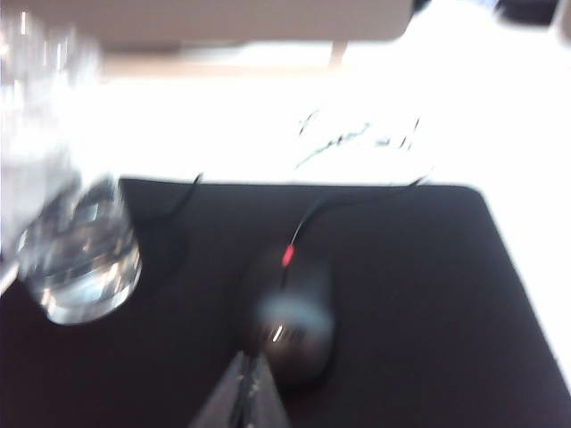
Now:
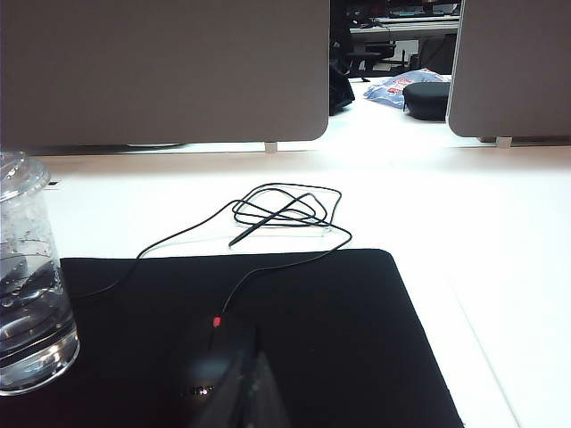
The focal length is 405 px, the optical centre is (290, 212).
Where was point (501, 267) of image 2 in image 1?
out of view
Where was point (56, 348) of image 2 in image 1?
[118, 268]
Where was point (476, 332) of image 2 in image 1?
out of view
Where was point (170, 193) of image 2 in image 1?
[226, 108]
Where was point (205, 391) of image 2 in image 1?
[282, 330]
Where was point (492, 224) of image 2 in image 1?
out of view
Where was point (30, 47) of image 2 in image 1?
out of view
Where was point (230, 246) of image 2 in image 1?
[295, 169]
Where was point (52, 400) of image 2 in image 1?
[115, 323]
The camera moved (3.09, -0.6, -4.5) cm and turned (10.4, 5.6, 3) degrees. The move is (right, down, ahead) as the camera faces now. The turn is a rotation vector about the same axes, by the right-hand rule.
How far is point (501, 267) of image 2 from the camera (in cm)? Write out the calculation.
Match in image 1: out of view, so can't triangulate
Depth ≈ 40.0 cm
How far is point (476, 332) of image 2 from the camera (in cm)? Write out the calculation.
Match in image 1: out of view, so can't triangulate
Depth ≈ 32.3 cm
